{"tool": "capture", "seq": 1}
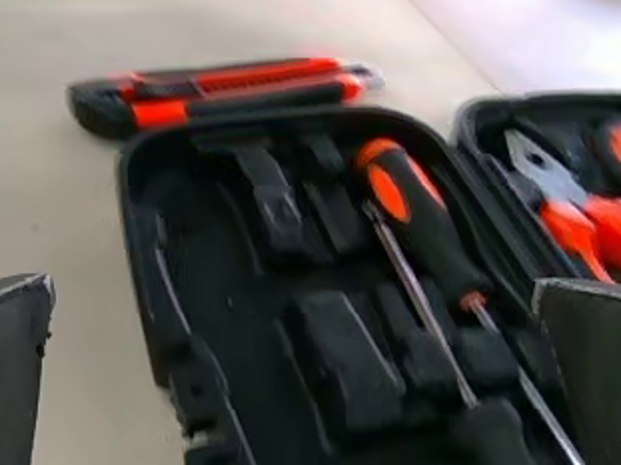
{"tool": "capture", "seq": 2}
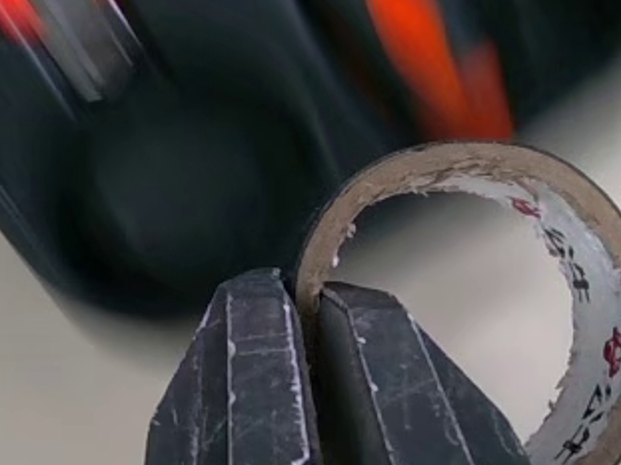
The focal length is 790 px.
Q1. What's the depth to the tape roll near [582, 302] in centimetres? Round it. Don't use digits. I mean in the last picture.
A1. eleven centimetres

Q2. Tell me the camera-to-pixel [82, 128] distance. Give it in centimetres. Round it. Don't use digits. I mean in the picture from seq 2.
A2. fifteen centimetres

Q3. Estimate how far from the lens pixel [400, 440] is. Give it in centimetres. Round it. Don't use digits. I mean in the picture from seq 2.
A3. six centimetres

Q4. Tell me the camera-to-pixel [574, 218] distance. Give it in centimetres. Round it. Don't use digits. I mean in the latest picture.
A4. eleven centimetres

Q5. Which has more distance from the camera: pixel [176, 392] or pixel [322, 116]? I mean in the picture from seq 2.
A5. pixel [322, 116]

